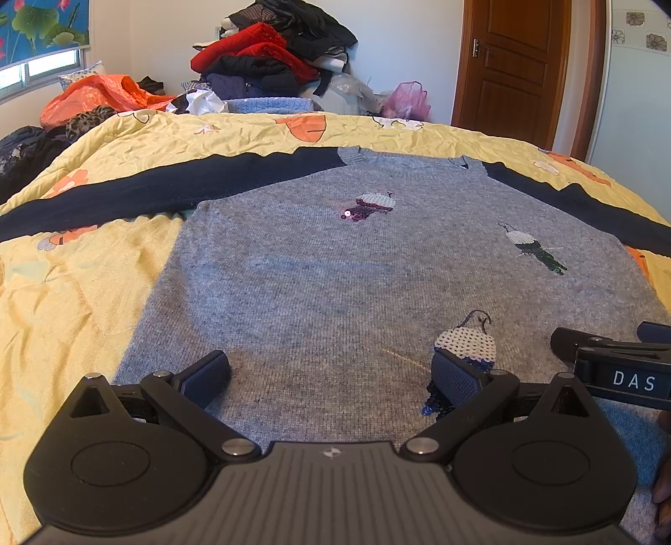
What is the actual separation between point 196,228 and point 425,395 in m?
0.20

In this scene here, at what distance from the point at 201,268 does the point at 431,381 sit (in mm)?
153

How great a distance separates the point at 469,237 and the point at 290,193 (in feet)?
0.54

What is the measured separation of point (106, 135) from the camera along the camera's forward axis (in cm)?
44.5

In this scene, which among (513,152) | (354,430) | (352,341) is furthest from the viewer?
(513,152)

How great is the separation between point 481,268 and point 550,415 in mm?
164

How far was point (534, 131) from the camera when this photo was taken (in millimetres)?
1877

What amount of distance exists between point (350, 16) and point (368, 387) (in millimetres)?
2378

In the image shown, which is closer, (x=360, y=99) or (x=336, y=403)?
(x=336, y=403)

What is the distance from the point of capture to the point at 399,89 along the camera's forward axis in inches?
66.52

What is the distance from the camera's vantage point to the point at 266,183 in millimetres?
299

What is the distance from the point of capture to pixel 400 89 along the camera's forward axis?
1685 mm

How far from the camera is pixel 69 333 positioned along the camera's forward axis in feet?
0.47

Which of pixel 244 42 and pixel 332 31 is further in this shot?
pixel 332 31

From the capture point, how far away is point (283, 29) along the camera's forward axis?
1318 millimetres

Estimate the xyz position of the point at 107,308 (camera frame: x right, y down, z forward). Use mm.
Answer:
(-144, 19, 164)

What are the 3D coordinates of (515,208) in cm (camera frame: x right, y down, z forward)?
(19.9, -7.6, 29.2)

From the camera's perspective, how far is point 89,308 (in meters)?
0.16

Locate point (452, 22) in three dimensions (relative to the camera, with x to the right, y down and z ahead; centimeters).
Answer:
(85.0, -180.1, 151.7)

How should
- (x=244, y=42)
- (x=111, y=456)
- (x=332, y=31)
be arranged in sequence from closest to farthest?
(x=111, y=456)
(x=244, y=42)
(x=332, y=31)

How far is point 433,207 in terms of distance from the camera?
279 mm

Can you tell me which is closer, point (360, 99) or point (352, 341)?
point (352, 341)

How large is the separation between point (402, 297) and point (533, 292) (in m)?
0.10
